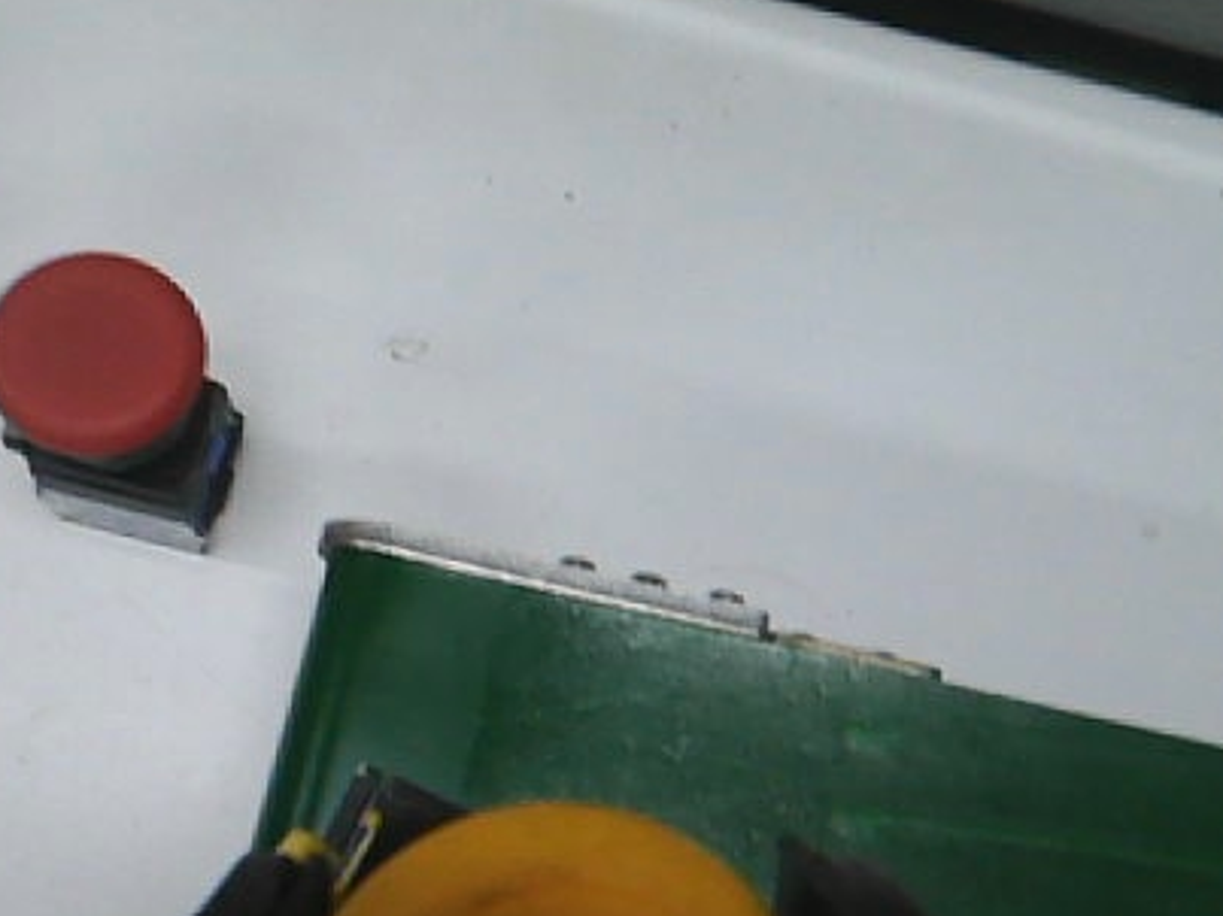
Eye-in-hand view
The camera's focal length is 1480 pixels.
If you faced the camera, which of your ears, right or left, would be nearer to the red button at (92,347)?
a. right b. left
a.
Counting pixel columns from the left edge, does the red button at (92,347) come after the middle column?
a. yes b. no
b.
